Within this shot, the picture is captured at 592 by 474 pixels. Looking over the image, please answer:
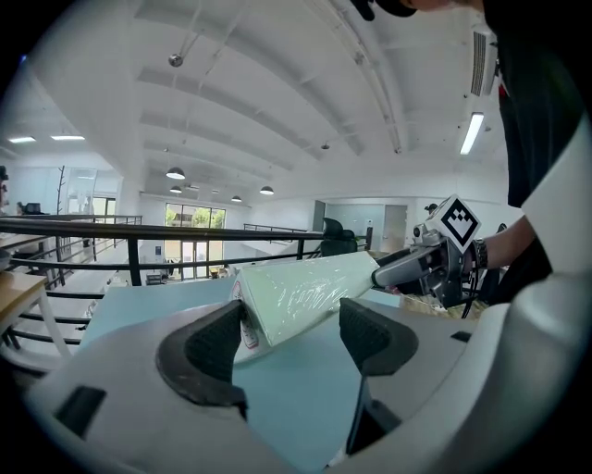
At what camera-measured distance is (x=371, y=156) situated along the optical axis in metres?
3.65

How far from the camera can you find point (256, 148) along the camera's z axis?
4.36 meters

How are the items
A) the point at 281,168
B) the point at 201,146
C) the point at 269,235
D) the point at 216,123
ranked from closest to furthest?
the point at 269,235
the point at 216,123
the point at 201,146
the point at 281,168

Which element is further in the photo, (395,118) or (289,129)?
(289,129)

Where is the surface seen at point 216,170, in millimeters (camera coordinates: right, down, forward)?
(-3386, -2750, 5443)

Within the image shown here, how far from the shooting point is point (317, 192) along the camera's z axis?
16.384 feet

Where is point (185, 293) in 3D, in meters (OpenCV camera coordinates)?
(-0.484, 0.272, 0.506)

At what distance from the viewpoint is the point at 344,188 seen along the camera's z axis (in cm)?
429.9

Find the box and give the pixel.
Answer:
[305, 288]

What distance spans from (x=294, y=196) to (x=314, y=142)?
7.761 feet

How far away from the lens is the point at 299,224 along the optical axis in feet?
18.69

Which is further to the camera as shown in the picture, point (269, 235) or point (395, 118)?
point (395, 118)

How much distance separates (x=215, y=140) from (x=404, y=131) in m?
4.99

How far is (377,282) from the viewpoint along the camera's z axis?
170 mm

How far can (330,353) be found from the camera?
0.32m

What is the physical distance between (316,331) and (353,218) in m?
5.95

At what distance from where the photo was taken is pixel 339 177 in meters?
4.42

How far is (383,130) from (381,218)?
132.41 inches
